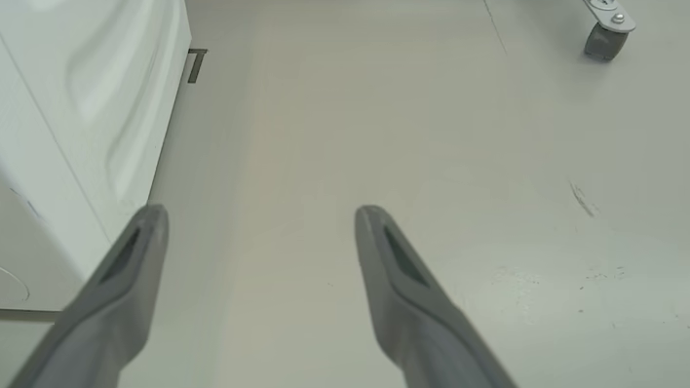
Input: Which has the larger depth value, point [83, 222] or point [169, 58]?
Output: point [169, 58]
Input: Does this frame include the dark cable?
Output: no
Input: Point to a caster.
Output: [604, 42]
